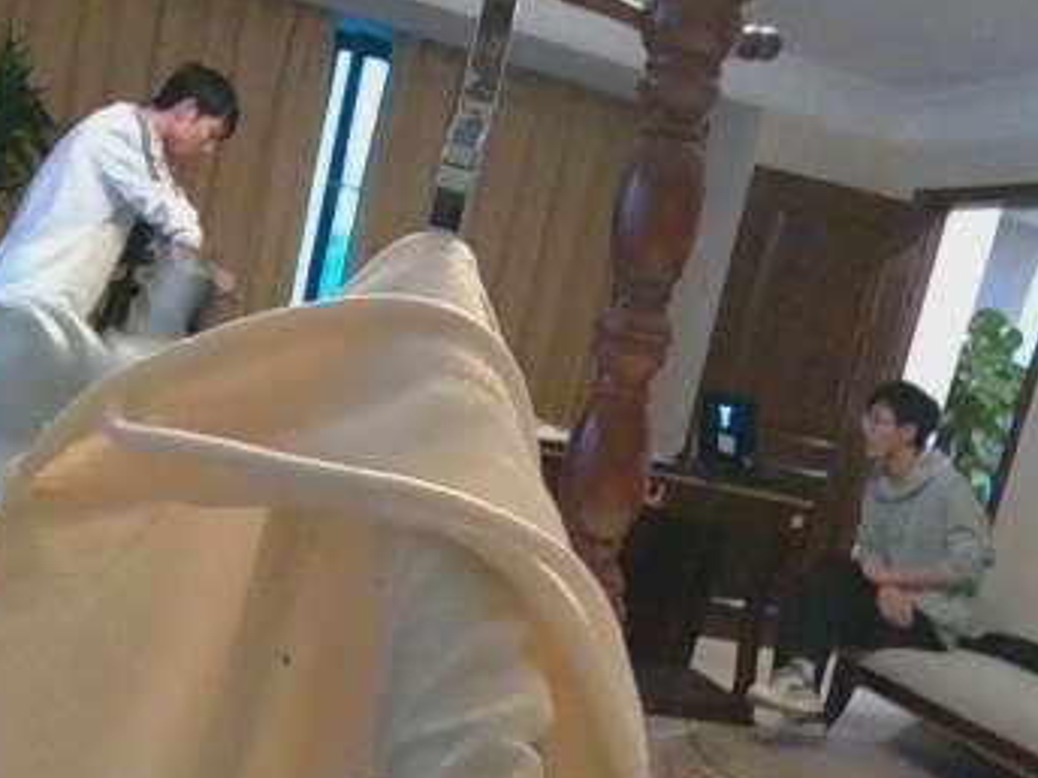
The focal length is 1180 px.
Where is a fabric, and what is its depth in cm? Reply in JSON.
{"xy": [924, 520], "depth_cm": 379.7}
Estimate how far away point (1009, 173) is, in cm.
467.8
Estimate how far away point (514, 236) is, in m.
5.49
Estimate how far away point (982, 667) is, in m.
3.77
